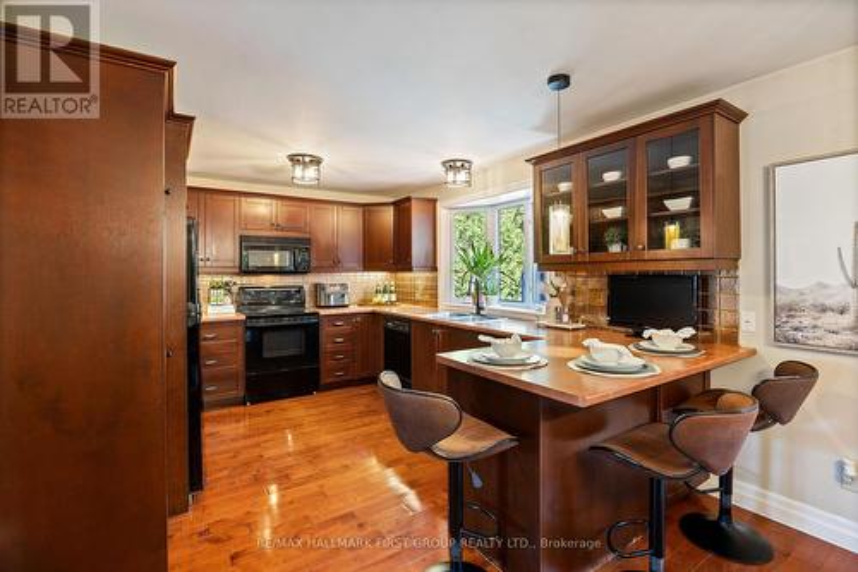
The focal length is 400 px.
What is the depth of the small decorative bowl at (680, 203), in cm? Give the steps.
Opposite edges: (663, 203), (693, 198)
Physical size ~ 17.4 cm
Size in pixels = sqrt((693 - 663)**2 + (203 - 198)**2) = 30 px
Depth = focal length * physical size / size in pixels = 400 * 17.4 / 30 = 232.0 cm
